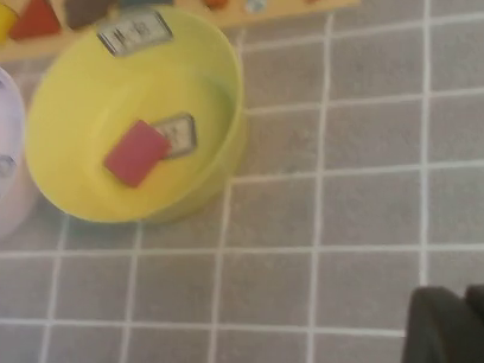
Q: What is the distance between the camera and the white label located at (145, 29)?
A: That's 0.383 m.
